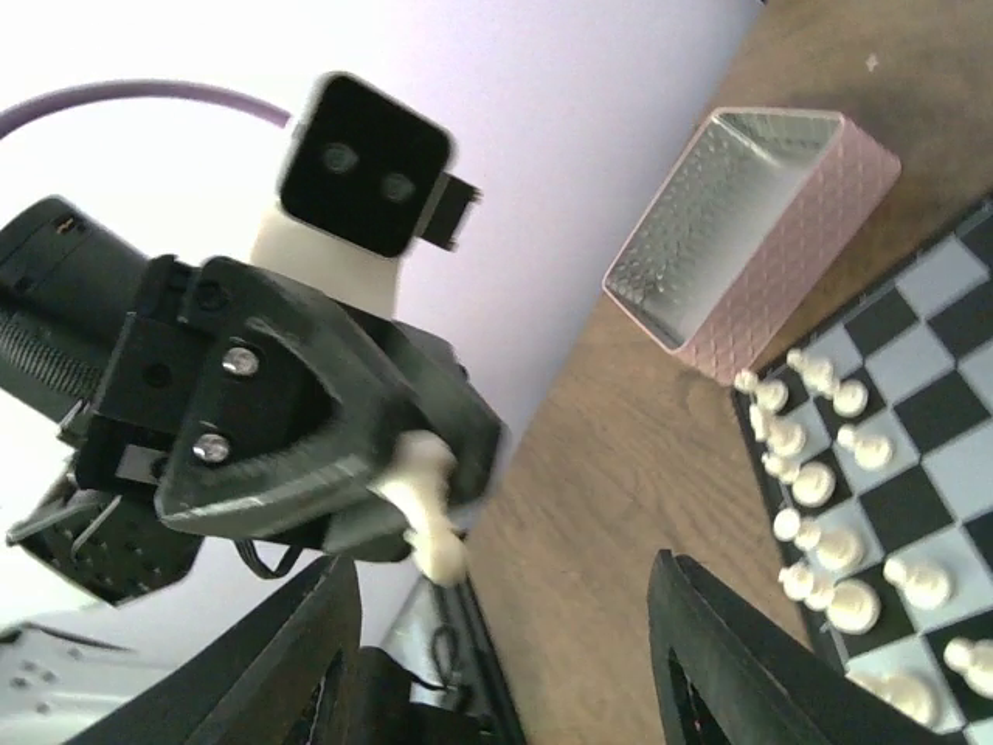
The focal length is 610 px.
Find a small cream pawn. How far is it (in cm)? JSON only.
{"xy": [925, 582], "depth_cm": 22.9}
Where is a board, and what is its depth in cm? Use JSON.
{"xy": [916, 337], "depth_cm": 28.1}
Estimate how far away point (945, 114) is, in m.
0.345
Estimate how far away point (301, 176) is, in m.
0.177
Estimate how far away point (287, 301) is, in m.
0.143
